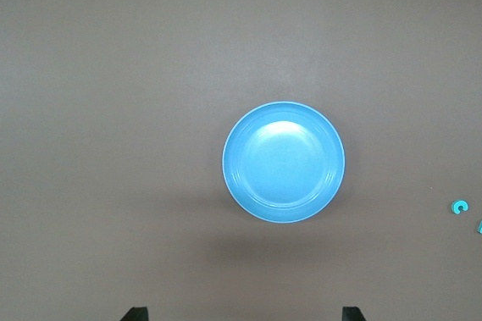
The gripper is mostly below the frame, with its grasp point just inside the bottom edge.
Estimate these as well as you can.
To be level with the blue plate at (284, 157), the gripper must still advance 15.4 in.
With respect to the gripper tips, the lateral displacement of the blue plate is 1.5 in right.
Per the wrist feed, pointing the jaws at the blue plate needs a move up.
